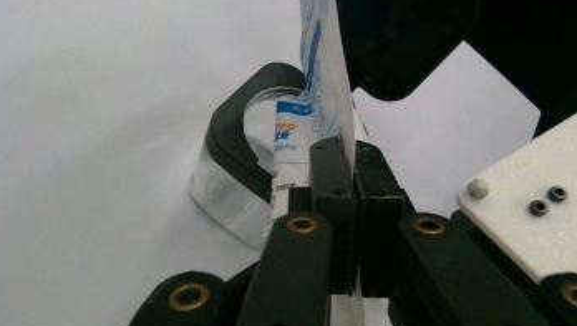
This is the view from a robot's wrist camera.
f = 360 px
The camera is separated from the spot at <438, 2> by 6.6 inches.
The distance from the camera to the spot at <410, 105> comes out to 14.1 inches.
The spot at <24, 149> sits 8.3 inches from the camera.
